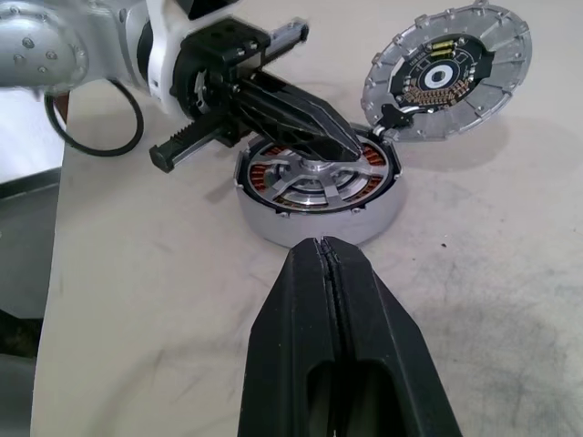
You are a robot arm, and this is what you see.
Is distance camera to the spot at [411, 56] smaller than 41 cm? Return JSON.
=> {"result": true}
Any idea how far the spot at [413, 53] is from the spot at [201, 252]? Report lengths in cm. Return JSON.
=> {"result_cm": 15.1}
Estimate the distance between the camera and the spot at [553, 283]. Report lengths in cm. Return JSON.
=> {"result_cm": 16.9}
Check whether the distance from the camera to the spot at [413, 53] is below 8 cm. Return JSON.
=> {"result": false}
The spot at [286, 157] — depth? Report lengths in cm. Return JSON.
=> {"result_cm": 19.9}
